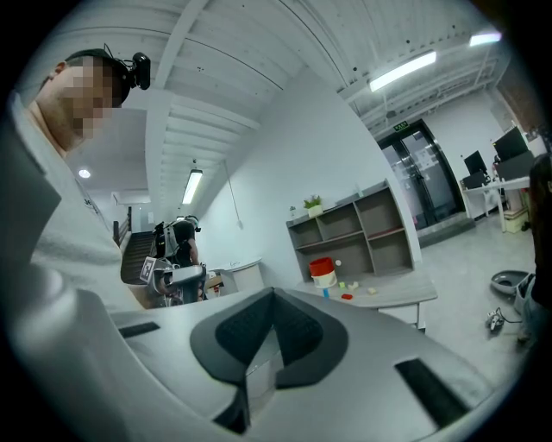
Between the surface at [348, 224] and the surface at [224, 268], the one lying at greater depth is the surface at [224, 268].
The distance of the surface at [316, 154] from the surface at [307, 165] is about 0.13 m.
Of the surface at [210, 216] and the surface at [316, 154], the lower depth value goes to the surface at [316, 154].
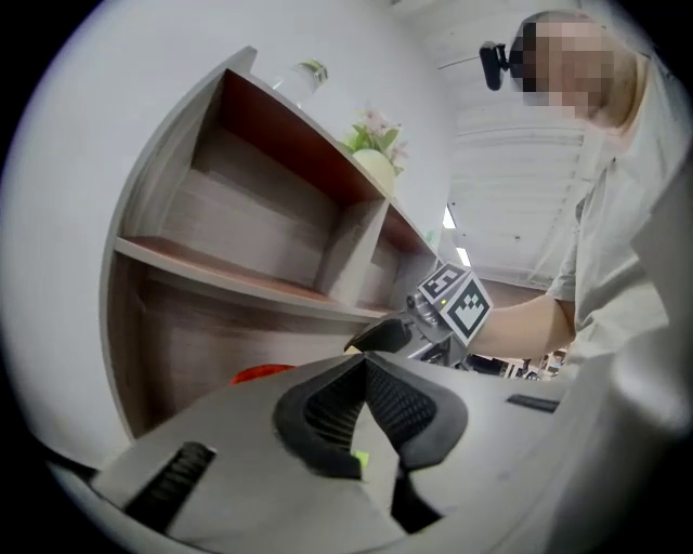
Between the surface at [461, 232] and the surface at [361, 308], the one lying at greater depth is the surface at [461, 232].
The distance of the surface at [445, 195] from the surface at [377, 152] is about 0.77 m.
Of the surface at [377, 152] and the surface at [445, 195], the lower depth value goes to the surface at [377, 152].
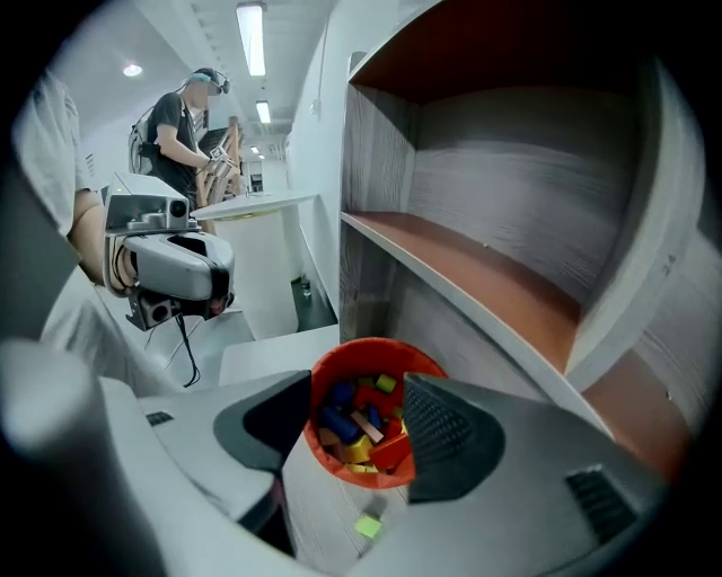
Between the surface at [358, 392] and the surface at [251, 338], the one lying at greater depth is the surface at [251, 338].
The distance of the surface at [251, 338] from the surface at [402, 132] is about 1.21 m.
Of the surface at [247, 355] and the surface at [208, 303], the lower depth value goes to the surface at [208, 303].
